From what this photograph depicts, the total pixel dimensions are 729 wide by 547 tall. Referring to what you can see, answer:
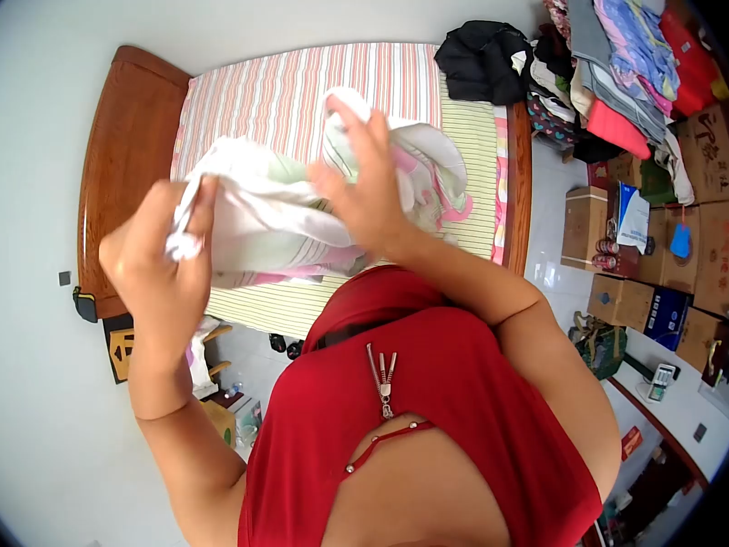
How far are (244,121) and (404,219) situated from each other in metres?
1.618

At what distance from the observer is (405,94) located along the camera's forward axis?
1215 mm

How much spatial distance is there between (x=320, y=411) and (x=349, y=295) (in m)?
0.223

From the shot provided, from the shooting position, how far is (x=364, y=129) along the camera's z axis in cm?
22.0

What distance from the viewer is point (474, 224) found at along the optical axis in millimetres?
1280

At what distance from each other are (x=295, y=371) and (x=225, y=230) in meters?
0.197

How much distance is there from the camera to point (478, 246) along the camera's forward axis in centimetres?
128.9

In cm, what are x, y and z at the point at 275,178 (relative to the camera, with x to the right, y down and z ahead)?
(-8.7, -9.4, 25.6)

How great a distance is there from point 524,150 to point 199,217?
135.9 cm

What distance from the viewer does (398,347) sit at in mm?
273

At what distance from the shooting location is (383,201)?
0.754 ft

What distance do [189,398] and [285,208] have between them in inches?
10.91

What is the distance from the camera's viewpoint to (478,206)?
1.261 meters

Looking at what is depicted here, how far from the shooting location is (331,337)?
371 mm

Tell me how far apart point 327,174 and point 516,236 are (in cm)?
117.7

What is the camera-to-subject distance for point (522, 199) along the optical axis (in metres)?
1.099

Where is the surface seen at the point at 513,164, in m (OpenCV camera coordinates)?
(0.713, -0.496, 1.108)

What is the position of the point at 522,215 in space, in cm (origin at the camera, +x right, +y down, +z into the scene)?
(72.5, -25.0, 110.7)
